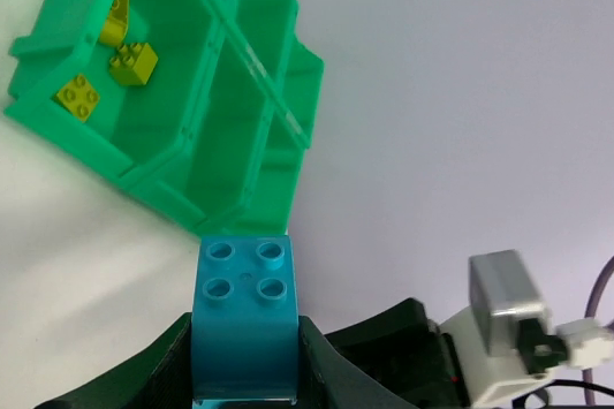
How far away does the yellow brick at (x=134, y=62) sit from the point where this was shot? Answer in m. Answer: In this image, the depth of the yellow brick at (x=134, y=62) is roughly 0.390 m.
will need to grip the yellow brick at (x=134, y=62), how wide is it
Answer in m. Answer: The real width of the yellow brick at (x=134, y=62) is roughly 0.040 m.
